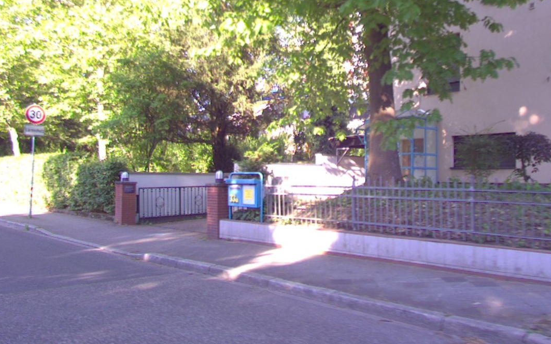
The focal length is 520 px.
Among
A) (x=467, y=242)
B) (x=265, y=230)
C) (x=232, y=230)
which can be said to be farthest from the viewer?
(x=232, y=230)

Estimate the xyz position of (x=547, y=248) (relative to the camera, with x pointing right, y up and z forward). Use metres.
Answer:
(3.39, -0.94, 6.19)

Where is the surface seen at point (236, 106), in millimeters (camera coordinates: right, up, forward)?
(-1525, 2533, 20851)

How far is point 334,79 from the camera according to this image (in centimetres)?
1390

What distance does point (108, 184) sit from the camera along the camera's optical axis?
15932mm

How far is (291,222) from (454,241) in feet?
11.9

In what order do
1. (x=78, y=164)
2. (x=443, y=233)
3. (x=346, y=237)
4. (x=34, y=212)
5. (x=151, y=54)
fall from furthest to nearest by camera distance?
(x=34, y=212) → (x=78, y=164) → (x=151, y=54) → (x=346, y=237) → (x=443, y=233)

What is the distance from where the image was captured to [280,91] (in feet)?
70.5

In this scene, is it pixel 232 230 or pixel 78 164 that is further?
pixel 78 164

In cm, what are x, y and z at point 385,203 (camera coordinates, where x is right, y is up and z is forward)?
(209, -60, 971)

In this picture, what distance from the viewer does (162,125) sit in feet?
54.5

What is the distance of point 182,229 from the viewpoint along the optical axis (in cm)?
1366

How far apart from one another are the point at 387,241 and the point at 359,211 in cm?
136

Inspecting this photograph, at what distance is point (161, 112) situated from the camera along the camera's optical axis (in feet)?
53.8

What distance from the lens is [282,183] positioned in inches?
399

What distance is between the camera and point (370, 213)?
31.0 feet

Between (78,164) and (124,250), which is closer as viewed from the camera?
(124,250)

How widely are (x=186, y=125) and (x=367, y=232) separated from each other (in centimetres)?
1063

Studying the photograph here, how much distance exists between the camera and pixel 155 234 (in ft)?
41.8

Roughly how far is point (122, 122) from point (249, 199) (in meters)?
6.95

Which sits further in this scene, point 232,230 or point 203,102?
point 203,102

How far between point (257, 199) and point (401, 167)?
10.5 feet

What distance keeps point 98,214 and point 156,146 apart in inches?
134
